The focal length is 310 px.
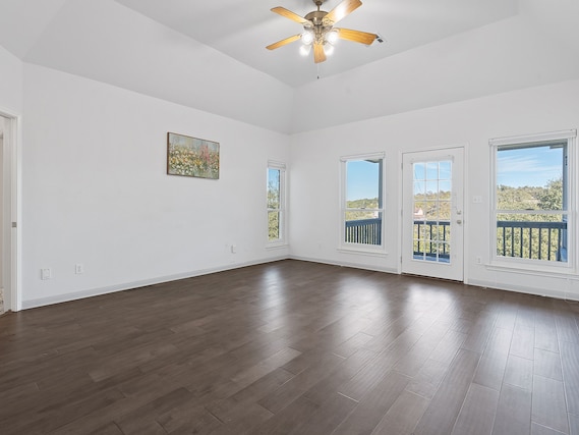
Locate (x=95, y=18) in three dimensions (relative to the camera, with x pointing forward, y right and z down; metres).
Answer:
(3.37, -2.14, -2.18)

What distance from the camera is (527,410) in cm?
184

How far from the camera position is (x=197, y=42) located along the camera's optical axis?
417 cm

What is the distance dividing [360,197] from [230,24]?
12.3ft

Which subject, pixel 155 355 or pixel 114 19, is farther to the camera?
pixel 114 19

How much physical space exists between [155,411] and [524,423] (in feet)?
6.80

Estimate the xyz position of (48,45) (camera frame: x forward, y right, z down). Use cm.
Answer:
(340, -268, -191)

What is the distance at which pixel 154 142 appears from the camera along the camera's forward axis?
183 inches

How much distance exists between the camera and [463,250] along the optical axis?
4.85 m

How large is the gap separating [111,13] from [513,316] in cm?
554

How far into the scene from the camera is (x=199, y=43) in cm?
419

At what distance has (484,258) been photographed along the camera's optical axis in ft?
15.3

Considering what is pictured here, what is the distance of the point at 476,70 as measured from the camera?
14.1 ft

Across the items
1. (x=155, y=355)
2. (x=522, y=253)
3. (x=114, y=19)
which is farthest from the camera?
(x=522, y=253)

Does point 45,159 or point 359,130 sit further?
point 359,130

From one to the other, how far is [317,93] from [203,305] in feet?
13.9

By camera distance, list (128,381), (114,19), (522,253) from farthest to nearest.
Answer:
(522,253)
(114,19)
(128,381)

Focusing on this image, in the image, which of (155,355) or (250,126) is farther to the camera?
(250,126)

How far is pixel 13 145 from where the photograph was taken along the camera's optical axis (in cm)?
338

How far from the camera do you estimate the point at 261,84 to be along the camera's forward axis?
539 centimetres

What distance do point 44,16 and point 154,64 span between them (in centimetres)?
123

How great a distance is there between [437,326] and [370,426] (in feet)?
5.79

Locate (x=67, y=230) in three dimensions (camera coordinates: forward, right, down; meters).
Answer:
(3.83, -2.78, 0.16)
